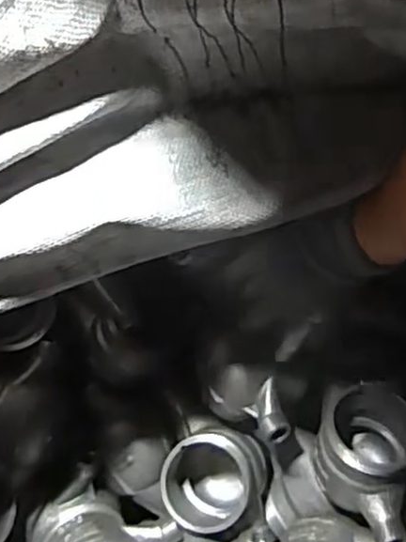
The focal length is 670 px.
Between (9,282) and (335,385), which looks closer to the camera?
(9,282)

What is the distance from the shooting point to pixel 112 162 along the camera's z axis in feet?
1.396

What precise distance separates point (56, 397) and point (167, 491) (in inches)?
5.36

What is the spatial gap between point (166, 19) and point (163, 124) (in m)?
0.092

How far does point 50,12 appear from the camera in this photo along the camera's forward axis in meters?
0.361

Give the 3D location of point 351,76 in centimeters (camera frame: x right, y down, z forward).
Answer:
(10.0, -13.1, 43.6)

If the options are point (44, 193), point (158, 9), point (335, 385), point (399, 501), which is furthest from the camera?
point (335, 385)

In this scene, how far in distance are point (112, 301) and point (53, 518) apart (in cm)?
20.7

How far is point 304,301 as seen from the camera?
1.770ft

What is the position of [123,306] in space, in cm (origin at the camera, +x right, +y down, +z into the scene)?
(-7.1, 3.1, 62.7)

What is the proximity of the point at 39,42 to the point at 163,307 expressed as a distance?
372 millimetres

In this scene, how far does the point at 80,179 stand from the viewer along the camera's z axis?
16.47 inches

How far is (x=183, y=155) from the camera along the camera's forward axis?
1.419 feet

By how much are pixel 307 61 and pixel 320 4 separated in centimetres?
9.0

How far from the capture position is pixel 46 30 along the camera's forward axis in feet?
1.189

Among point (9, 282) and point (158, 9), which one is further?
point (9, 282)

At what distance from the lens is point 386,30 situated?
37.5cm

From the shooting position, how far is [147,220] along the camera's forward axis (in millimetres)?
408

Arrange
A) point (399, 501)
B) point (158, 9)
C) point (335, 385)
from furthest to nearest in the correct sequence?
point (335, 385), point (399, 501), point (158, 9)

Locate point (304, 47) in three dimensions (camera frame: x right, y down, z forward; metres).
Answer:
(0.066, -0.146, 0.423)

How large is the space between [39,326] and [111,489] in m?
0.174

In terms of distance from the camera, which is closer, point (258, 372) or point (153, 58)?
point (153, 58)

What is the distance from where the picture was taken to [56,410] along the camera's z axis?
66.1cm
